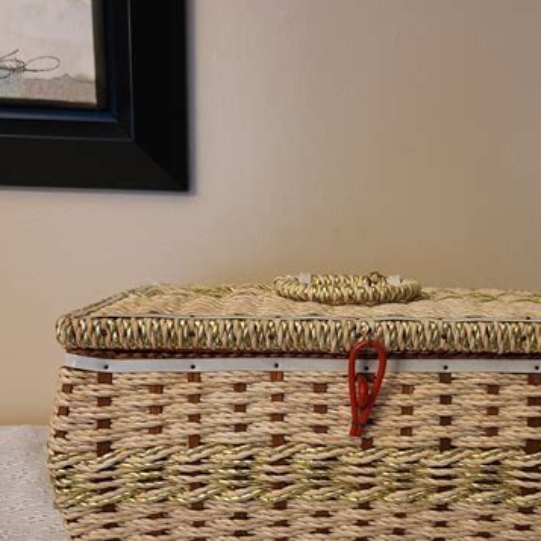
- What is the longest measurement of the red cord loop in centimeters? Number only.
= 5.0
- How much jaw opening does the red cord loop require in centimeters? Number only.
= 1.7
- distance from the white plastic trim strip near (365, 367) to the wicker basket near (353, 429) in centimeters? Number only.
= 3.4
- I want to know how far the white plastic trim strip near (365, 367) is from the camera. I need it in centimeters. Number only.
= 50.6
- please estimate depth for the red cord loop
I need it in centimeters. Number only.
= 50.2
